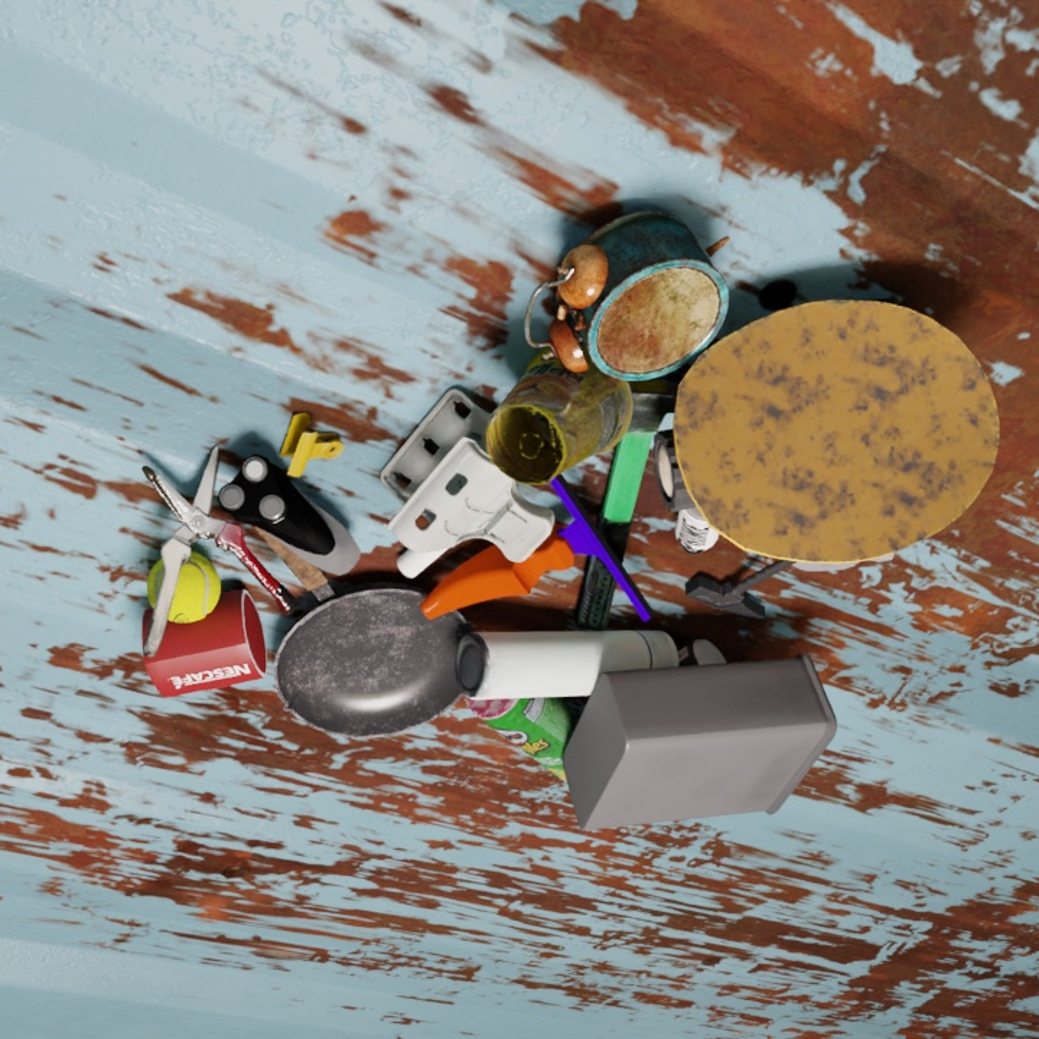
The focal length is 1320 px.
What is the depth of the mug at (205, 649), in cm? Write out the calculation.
Edges: (143, 660), (262, 630)
Actual span parallel to the image plane ≈ 11.7 cm
Span in pixels = sqrt((262 - 143)^2 + (660 - 630)^2) = 123 px
Distance from the camera = focal length * actual span / span in pixels = 1320 * 11.7 / 123 = 125.6 cm
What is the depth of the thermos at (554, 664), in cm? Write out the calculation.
Edges: (457, 667), (679, 660)
Actual span parallel to the image plane ≈ 22.2 cm
Span in pixels = sqrt((679 - 457)^2 + (667 - 660)^2) = 222 px
Distance from the camera = focal length * actual span / span in pixels = 1320 * 22.2 / 222 = 132.0 cm
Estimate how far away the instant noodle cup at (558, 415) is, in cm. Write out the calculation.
Edges: (487, 425), (630, 425)
Actual span parallel to the image plane ≈ 11.3 cm
Span in pixels = 630 - 487 = 143 px
Distance from the camera = focal length * actual span / span in pixels = 1320 * 11.3 / 143 = 104.3 cm
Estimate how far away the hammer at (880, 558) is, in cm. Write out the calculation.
Edges: (845, 301), (845, 569)
Actual span parallel to the image plane ≈ 24.3 cm
Span in pixels = 569 - 301 = 268 px
Distance from the camera = focal length * actual span / span in pixels = 1320 * 24.3 / 268 = 119.7 cm
